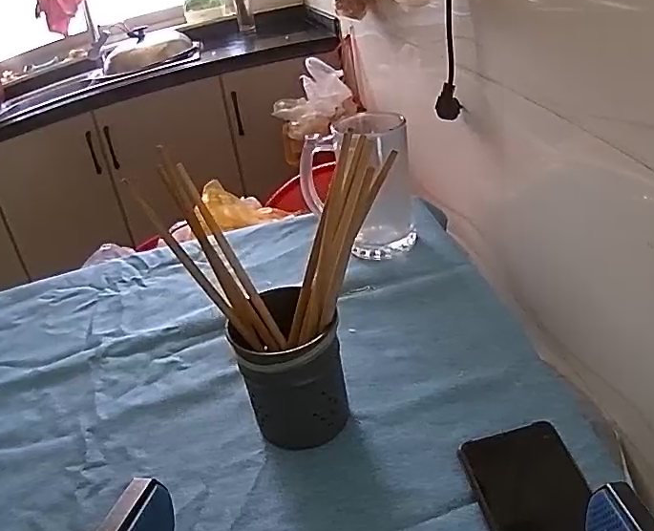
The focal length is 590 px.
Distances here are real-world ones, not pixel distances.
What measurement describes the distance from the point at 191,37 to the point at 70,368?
5.206 ft

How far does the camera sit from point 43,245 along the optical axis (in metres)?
1.653

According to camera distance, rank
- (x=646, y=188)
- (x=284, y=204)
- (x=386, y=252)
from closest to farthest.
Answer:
(x=646, y=188), (x=386, y=252), (x=284, y=204)

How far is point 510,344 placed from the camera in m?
0.508

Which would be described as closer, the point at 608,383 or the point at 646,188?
the point at 646,188

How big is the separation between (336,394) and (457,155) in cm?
57.5

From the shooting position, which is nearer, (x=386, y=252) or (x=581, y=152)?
(x=581, y=152)

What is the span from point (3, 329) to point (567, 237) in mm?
686

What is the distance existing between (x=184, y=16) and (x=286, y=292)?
6.034 feet

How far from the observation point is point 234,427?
468 mm

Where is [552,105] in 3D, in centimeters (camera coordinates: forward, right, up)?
(58.5, 23.9, 17.7)

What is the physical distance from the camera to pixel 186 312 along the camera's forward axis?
62.6 cm

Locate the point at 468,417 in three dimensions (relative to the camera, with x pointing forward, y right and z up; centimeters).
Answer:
(44.0, 11.1, -11.9)

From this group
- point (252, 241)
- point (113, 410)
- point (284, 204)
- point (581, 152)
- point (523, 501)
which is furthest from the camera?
point (284, 204)

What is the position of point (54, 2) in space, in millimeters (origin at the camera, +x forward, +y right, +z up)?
(1619, -888, 864)

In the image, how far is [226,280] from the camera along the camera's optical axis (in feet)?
1.374

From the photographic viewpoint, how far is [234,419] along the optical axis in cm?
47.8

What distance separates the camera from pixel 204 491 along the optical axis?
414 mm

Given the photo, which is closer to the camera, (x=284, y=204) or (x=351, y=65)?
(x=284, y=204)

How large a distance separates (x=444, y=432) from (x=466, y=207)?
55.1cm

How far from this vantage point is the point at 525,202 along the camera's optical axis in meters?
0.705

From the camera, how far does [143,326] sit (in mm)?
613

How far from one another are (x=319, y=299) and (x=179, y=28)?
185.3cm
